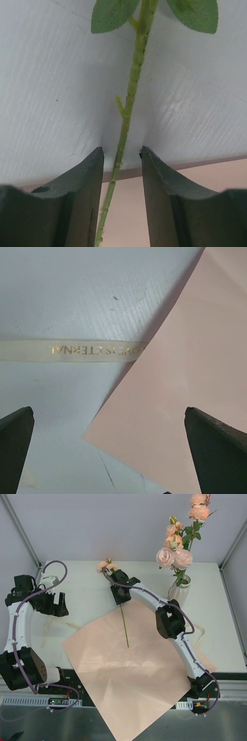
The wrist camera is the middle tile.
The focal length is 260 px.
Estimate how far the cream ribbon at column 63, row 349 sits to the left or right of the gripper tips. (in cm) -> 5.1 cm left.
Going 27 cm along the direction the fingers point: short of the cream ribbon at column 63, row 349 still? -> No.
